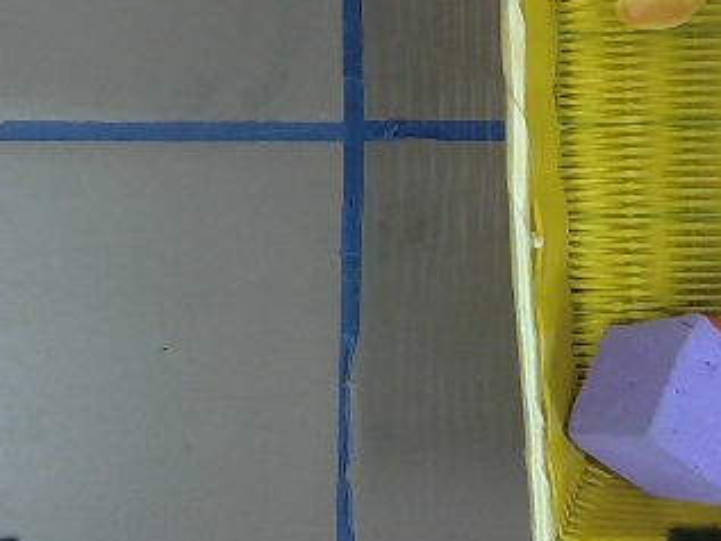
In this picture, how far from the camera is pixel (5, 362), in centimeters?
51.8 centimeters
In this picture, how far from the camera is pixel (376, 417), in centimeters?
53.6 centimeters
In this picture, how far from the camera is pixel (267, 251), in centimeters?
52.0 centimeters
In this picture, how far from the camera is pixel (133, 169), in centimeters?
50.9 centimeters
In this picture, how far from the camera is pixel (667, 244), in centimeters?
52.6 centimeters
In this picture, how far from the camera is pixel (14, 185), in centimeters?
50.6 centimeters
